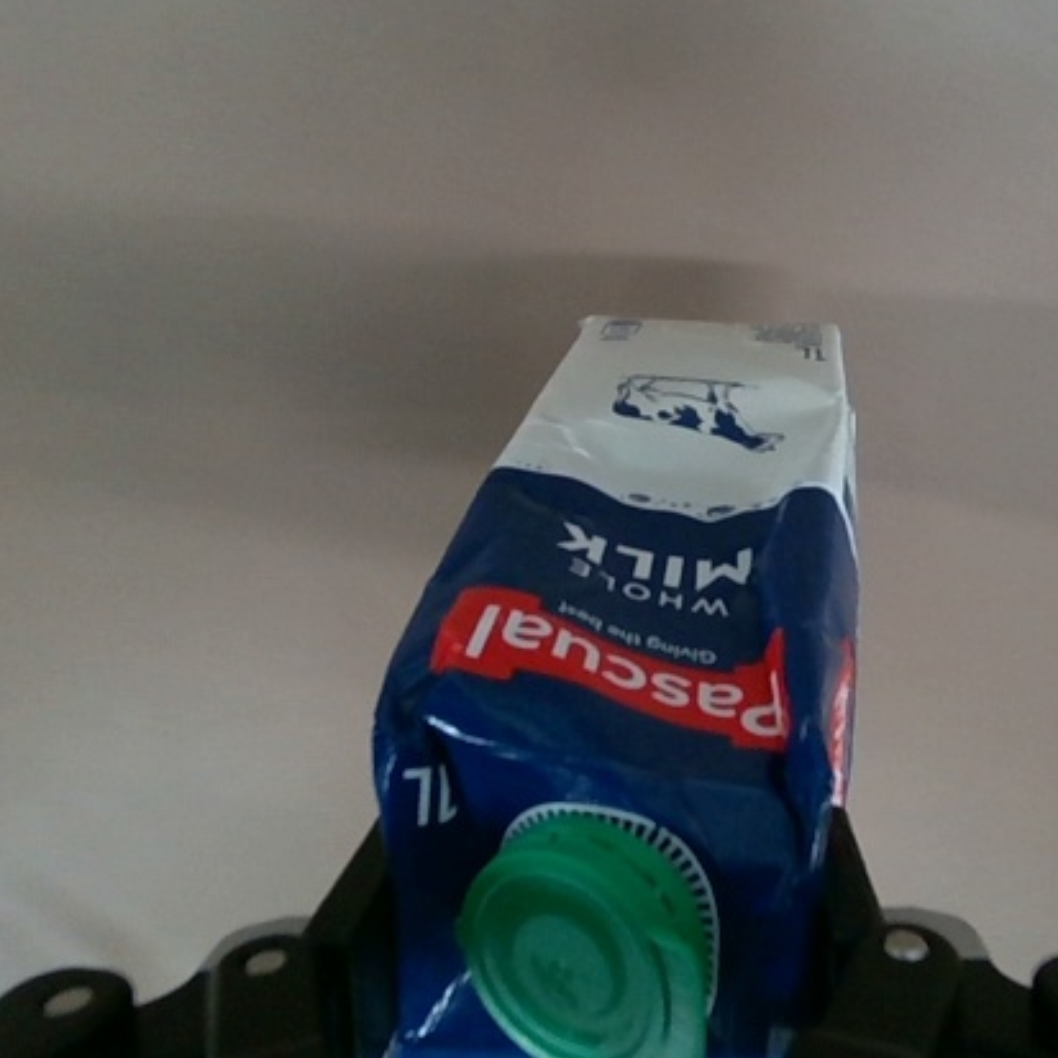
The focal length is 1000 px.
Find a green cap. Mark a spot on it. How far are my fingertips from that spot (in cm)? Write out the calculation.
Where the fingertips would meet: pixel (612, 849), depth ≈ 16.4 cm
Green cap: pixel (582, 933), depth ≈ 11.4 cm
Ahead = object depth − fingertip depth = 11.4 − 16.4 = -5.0 cm
Right of the fingertips ≈ 0.0 cm
Down from the fingertips ≈ -0.8 cm
Straight-line distance = √(ahead² + right² + down²) = √((-5.0)² + 0.0² + (-0.8)²) = 5.1 cm
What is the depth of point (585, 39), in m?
0.341
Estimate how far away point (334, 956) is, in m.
0.117
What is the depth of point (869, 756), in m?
0.479
